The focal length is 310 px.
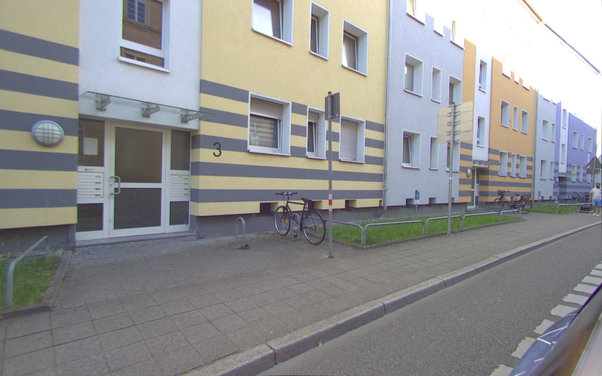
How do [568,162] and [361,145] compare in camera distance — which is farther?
[568,162]

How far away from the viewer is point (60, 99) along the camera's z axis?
4.95 m

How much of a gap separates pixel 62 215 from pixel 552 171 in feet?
94.7

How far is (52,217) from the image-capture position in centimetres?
493

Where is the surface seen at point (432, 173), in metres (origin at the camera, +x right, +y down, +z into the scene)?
(5.62, -0.45, 12.93)

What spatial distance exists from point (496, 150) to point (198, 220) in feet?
54.9

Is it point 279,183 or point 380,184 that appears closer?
point 279,183

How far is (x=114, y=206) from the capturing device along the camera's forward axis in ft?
19.2

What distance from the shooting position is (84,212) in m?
5.58

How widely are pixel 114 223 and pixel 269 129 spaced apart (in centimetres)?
419

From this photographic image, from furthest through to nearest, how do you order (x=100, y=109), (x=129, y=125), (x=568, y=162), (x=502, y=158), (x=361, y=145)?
(x=568, y=162), (x=502, y=158), (x=361, y=145), (x=129, y=125), (x=100, y=109)

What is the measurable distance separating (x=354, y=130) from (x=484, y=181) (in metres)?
10.6

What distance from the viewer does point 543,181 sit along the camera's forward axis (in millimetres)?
21909

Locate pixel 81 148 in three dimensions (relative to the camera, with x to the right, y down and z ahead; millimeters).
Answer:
(-3841, -622, 5558)

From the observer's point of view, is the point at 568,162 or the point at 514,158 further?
the point at 568,162

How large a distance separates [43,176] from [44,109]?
100cm

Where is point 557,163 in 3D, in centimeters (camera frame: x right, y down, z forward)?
(1950, -150, 2334)

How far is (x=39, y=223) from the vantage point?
4.82 meters

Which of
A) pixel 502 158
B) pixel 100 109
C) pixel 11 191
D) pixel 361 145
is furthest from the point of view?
pixel 502 158

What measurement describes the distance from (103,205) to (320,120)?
587 cm

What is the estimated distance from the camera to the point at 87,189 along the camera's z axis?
18.4 ft

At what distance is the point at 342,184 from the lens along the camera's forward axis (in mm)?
9543

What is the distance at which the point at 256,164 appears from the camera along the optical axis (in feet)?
24.4
